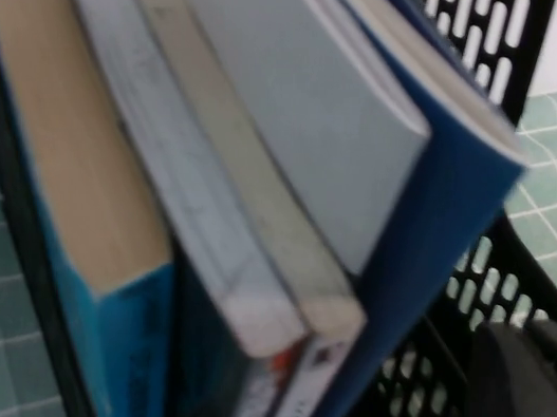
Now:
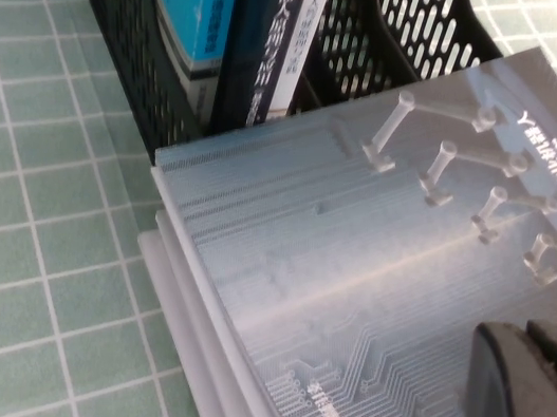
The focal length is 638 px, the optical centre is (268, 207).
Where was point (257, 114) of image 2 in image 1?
out of view
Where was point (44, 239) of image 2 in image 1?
out of view
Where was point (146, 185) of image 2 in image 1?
out of view
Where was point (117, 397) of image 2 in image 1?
out of view
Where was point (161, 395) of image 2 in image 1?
out of view
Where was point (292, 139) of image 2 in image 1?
out of view
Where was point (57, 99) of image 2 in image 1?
out of view
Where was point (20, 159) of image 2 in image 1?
out of view
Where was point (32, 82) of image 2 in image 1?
out of view
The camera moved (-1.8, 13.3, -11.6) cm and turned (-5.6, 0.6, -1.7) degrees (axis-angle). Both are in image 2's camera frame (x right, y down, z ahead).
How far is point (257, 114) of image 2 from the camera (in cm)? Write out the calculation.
Same point in image 1: out of view, so can't triangulate
Estimated depth ≈ 34.5 cm
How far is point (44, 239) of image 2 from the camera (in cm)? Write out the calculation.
Same point in image 1: out of view, so can't triangulate
Estimated depth ≈ 39.6 cm
